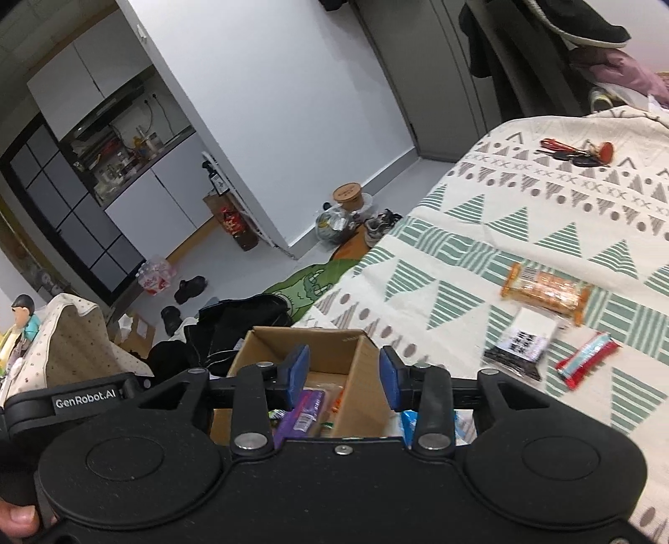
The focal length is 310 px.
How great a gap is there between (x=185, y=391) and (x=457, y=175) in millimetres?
552

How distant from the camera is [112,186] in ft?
5.953

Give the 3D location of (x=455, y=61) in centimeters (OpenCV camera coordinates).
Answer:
(46.1, -87.4, 100.4)

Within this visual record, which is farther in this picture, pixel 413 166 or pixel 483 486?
pixel 413 166

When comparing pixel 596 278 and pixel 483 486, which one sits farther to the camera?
pixel 596 278

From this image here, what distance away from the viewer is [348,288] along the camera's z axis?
450mm

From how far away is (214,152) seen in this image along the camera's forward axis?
1.176m

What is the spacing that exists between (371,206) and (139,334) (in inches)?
54.76

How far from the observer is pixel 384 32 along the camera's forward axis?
112.8 cm

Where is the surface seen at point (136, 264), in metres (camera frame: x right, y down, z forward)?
(-1.931, -0.092, 2.457)

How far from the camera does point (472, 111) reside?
1.145 m

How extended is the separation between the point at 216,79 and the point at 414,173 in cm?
106.3

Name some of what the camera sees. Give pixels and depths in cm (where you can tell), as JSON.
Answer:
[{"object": "blue wrapper", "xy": [408, 421]}, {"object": "black-and-white packet", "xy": [522, 345], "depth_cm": 25.1}, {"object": "bedspread", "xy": [502, 218], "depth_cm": 40.5}, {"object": "orange cracker pack", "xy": [543, 290], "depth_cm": 28.2}, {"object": "purple pack", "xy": [303, 412]}, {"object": "red-and-blue bar", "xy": [587, 362], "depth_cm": 21.0}]

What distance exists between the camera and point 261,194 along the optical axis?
1.252m

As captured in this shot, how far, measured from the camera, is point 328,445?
0.184 feet

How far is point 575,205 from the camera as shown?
0.347 m

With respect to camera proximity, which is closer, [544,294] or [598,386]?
[598,386]

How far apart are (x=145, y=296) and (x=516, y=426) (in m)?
2.556
